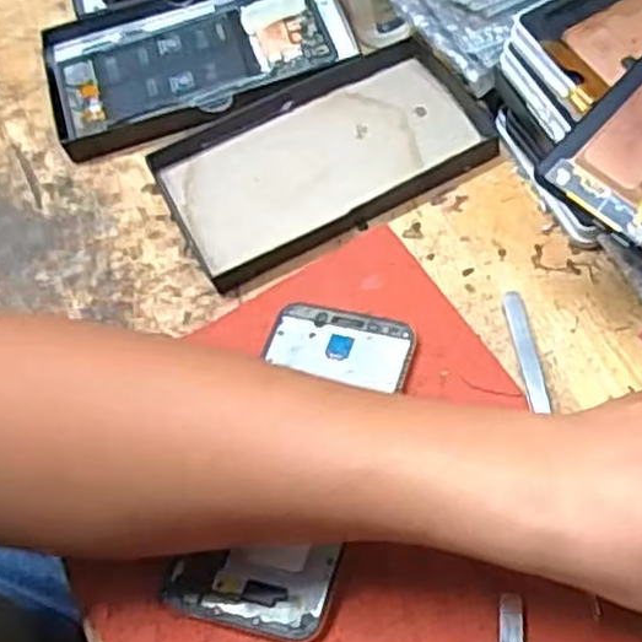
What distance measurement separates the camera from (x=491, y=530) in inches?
10.37

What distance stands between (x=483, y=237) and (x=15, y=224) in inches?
10.03

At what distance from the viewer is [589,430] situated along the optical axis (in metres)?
0.279

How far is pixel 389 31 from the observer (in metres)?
0.499

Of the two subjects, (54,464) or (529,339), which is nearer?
(54,464)

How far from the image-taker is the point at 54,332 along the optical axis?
0.328 m

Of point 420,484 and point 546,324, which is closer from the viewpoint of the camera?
point 420,484

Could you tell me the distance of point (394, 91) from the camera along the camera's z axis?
489 millimetres

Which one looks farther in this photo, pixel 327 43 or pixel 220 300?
pixel 327 43

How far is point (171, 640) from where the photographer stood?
1.176 ft

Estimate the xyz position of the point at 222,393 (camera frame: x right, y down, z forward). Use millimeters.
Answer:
(-32, 25, 303)

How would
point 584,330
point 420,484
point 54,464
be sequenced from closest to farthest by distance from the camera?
point 420,484, point 54,464, point 584,330

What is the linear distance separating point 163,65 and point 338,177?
13.6 centimetres

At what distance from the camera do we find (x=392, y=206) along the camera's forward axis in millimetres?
450

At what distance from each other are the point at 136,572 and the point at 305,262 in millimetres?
168

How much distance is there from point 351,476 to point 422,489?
2.4 cm

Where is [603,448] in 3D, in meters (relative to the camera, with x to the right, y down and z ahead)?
(0.095, 0.043, 0.268)

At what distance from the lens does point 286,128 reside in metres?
0.492

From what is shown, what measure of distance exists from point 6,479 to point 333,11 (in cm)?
36.3

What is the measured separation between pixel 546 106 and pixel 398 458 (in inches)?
8.32

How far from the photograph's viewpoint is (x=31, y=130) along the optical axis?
52.7cm

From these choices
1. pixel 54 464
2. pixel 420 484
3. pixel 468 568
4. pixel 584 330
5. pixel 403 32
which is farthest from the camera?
pixel 403 32

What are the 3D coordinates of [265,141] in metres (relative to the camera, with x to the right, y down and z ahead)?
(-0.028, -0.102, 0.491)
